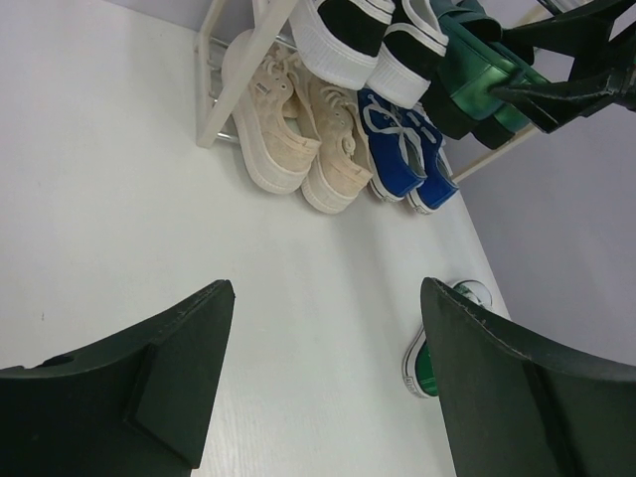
(1) How far must I push the gripper forward so the fingertips line up with the black-and-white sneaker at [339, 34]?
A. 28.1 cm
B. 58.1 cm
Solution: A. 28.1 cm
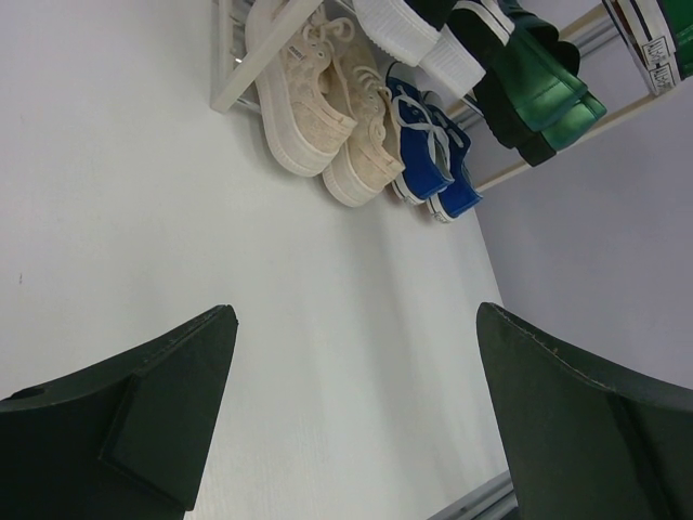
(2) How far must I push the gripper forward so the fingertips line up with the black-and-white sneaker at [405, 27]?
A. 15.1 cm
B. 56.4 cm
C. 29.2 cm
Solution: C. 29.2 cm
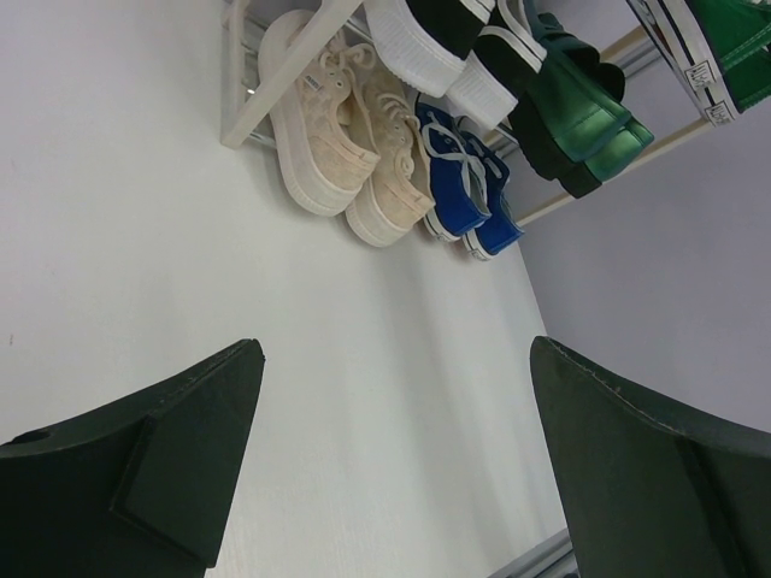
(3) How far must I push the gripper forward so the fingertips line up with the black-and-white sneaker at [507, 57]?
A. 32.6 cm
B. 7.4 cm
C. 15.5 cm
D. 68.5 cm
Solution: A. 32.6 cm
